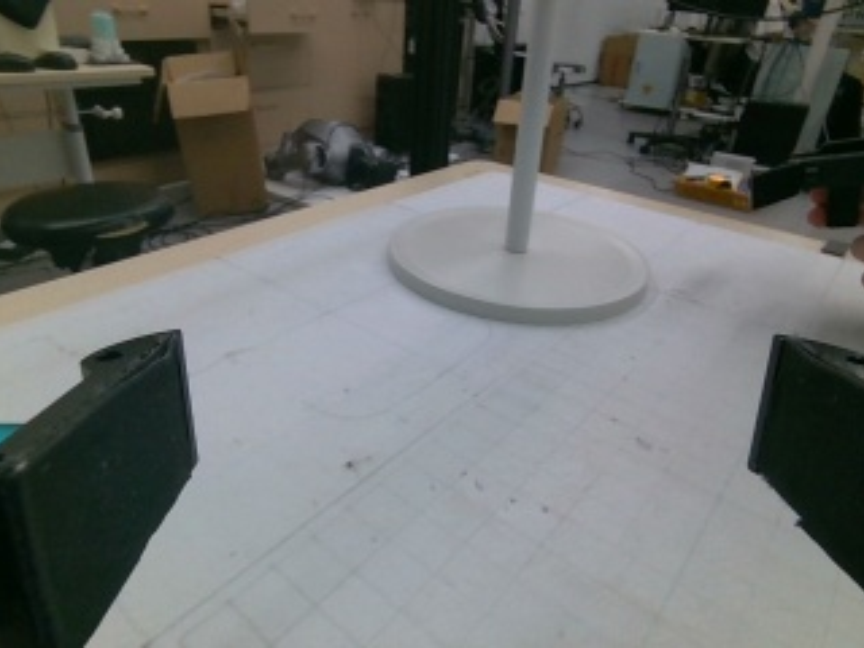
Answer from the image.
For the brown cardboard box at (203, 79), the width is 0.27 m.
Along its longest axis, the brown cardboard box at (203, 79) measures 0.66 m.
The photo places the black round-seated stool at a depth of 1.07 m.
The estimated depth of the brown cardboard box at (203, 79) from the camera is 1.99 m.
